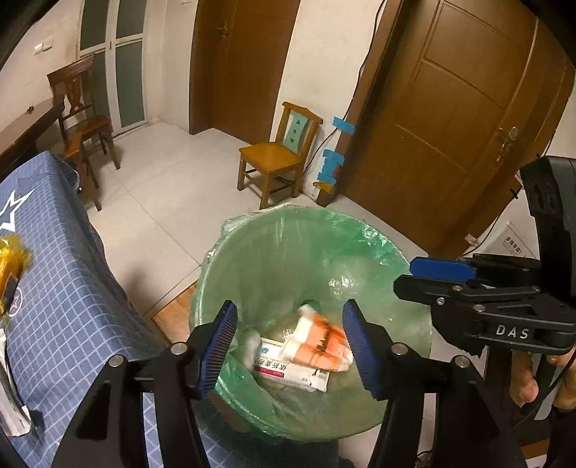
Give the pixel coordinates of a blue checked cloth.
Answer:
(57, 290)

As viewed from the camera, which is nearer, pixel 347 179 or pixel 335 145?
pixel 335 145

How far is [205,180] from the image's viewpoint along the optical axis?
4.210ft

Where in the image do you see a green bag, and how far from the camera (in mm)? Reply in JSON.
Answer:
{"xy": [275, 246], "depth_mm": 252}

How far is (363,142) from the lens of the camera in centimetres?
113.1

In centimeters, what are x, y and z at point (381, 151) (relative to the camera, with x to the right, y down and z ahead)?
(50.3, -45.3, 109.9)

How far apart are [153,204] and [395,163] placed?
1.34 meters

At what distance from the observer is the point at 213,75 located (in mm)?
1386

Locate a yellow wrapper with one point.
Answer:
(7,275)

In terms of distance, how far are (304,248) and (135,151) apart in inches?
71.29

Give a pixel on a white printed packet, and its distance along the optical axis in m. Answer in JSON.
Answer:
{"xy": [290, 371], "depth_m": 0.232}

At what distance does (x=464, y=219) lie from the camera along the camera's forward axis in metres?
0.97

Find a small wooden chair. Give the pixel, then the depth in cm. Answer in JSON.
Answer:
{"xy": [279, 157], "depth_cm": 108.5}

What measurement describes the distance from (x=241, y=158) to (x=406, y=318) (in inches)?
41.92

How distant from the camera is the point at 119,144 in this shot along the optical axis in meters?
1.45

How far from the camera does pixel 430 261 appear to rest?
0.15m

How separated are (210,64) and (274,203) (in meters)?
1.25

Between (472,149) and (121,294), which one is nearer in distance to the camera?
(121,294)

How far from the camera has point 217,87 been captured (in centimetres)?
146.4

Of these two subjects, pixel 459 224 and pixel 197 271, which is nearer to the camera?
pixel 197 271

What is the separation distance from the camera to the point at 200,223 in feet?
3.47

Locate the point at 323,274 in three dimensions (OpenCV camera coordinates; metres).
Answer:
(0.047, 0.054, 0.297)
